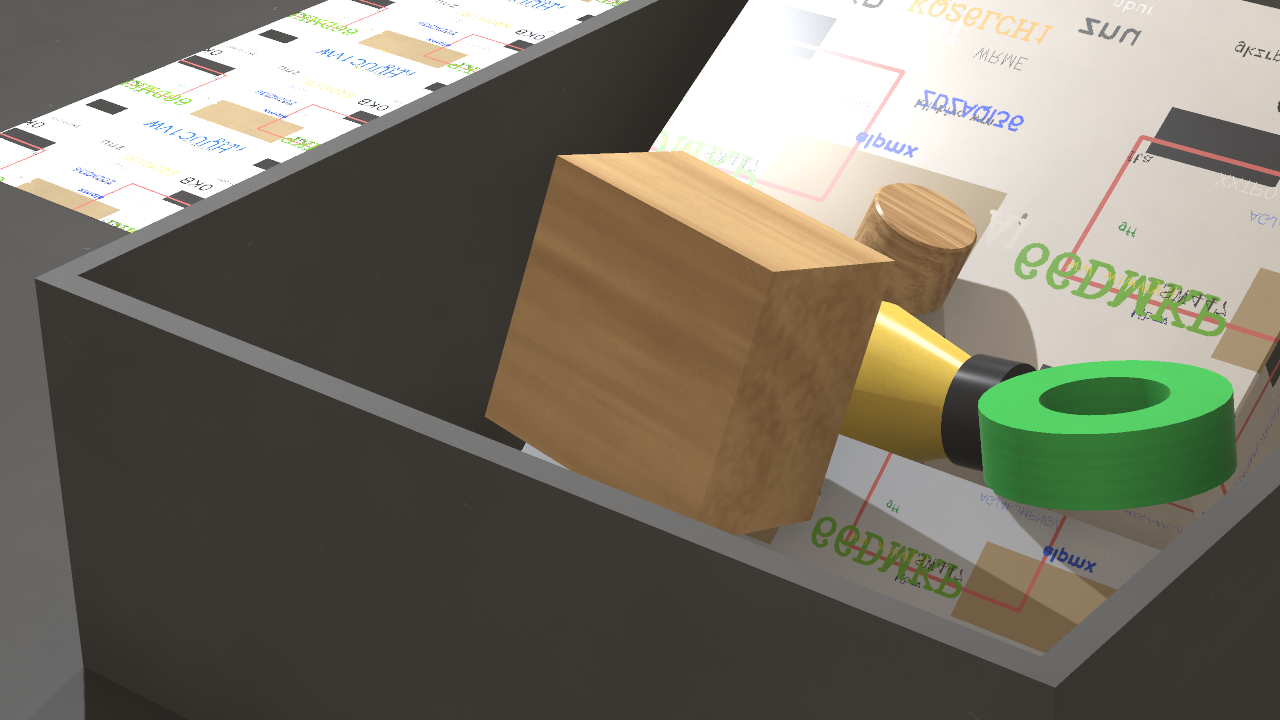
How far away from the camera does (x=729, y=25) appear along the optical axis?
0.915 meters

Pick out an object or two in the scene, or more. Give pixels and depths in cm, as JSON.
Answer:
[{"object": "block", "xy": [687, 338], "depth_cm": 65.1}]

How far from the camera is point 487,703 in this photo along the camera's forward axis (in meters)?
0.659

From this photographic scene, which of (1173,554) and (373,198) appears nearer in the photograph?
(1173,554)

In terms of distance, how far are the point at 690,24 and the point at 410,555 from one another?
295 mm

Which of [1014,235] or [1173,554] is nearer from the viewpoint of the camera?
[1173,554]

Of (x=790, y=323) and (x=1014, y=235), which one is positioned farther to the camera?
(x=1014, y=235)

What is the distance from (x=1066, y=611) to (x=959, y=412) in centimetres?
7.4

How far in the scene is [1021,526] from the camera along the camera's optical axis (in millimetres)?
667

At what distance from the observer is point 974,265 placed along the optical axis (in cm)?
79.3

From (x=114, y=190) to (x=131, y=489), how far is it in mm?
345

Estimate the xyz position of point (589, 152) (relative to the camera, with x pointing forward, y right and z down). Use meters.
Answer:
(0.872, -0.016, -0.065)

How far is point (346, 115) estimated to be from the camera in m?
1.102

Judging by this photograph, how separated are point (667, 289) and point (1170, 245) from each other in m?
0.186

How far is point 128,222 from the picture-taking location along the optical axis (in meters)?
1.016

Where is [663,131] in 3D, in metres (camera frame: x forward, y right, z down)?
(0.863, 0.007, -0.071)

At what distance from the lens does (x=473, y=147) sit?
0.824 m

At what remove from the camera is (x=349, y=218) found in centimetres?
78.8
